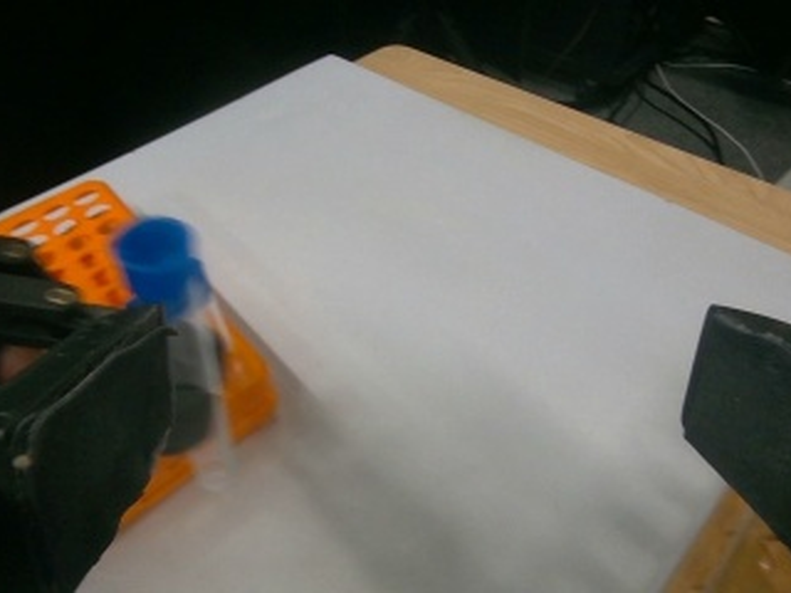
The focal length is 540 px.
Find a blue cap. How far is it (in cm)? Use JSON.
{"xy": [152, 245], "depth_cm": 22.8}
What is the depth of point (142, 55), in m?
0.852
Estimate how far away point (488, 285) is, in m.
0.360
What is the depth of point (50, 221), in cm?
37.3
